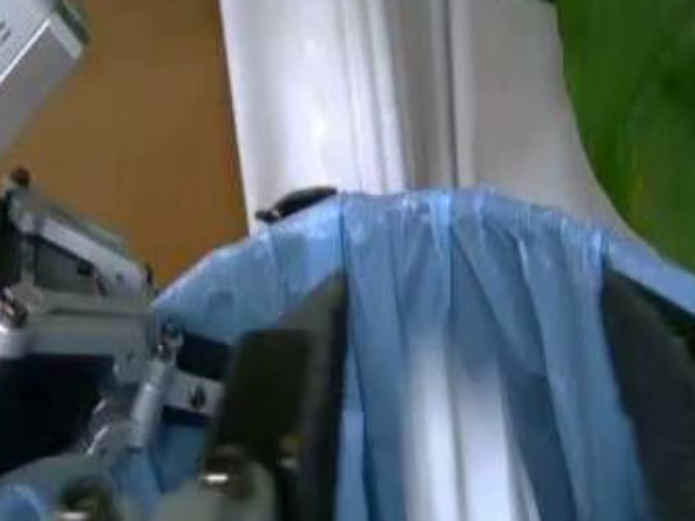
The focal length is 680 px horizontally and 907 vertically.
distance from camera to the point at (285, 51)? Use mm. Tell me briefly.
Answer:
About 691 millimeters.
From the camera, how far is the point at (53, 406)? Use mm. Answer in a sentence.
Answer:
It's 198 millimeters away.
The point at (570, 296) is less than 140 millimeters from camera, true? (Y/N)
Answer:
N
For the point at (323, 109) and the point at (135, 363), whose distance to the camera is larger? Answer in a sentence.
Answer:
The farther one is the point at (323, 109).
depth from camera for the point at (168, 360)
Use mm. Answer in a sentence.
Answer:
The point at (168, 360) sits about 221 millimeters away.
